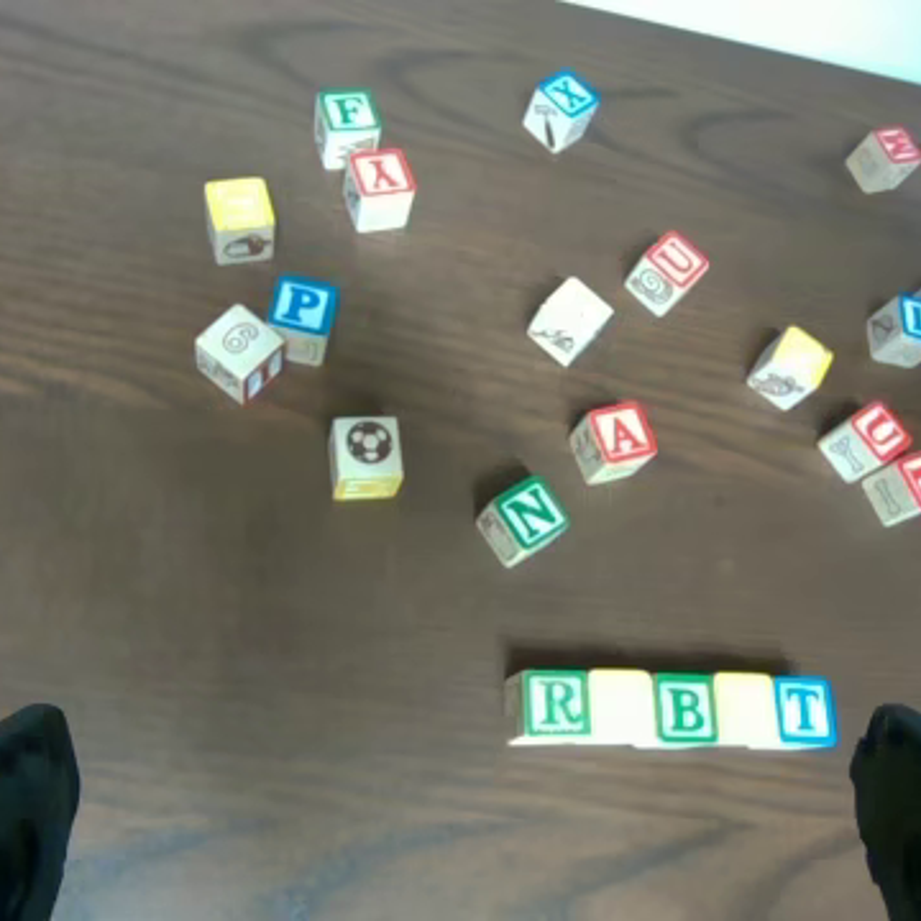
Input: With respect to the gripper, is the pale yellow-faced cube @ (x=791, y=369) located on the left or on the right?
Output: right
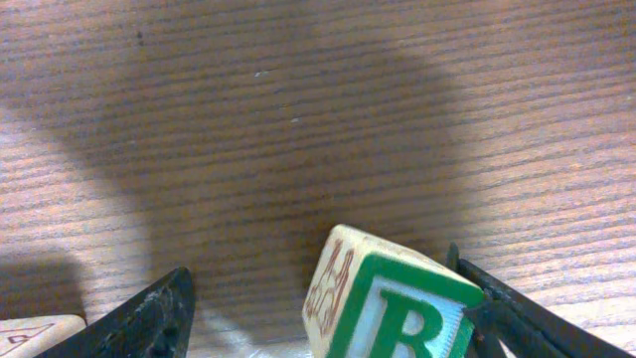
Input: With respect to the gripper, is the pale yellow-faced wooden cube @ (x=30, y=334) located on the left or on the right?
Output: left
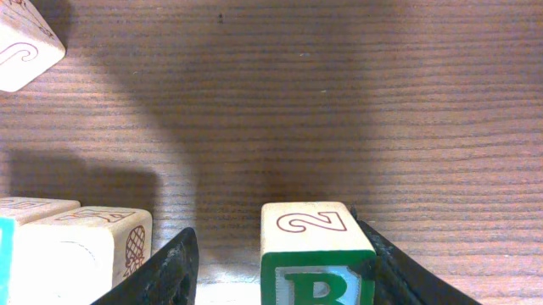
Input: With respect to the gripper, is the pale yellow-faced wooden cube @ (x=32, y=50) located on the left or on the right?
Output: left
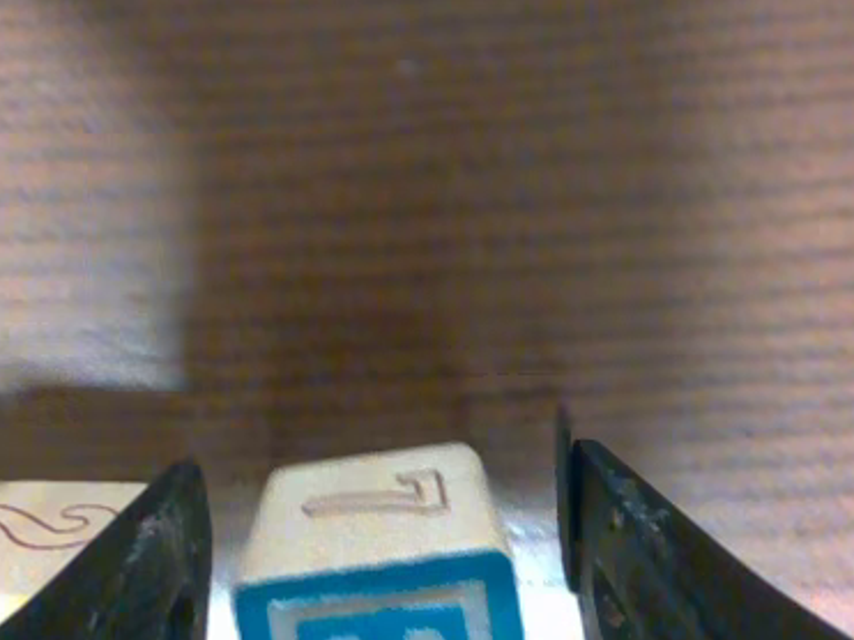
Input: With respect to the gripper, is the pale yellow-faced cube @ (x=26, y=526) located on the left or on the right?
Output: left
